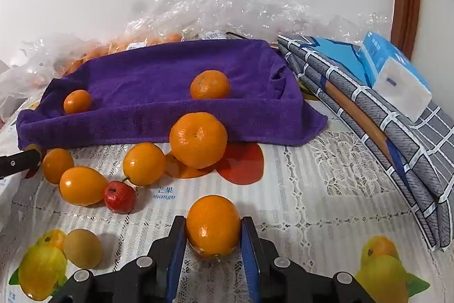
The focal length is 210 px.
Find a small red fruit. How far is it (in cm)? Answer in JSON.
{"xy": [119, 197], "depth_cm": 13.4}
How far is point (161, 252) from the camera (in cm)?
8.0
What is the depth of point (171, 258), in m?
0.077
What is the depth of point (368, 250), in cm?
10.9
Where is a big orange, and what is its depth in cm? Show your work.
Location: (198, 139)
Edge pixels: (178, 120), (218, 160)
Size in pixels = √((218 - 178)² + (160 - 120)²) = 57 px
Physical size ≈ 4.2 cm
Depth = focal length · physical size / size in pixels = 210 · 4.2 / 57 = 15.5 cm
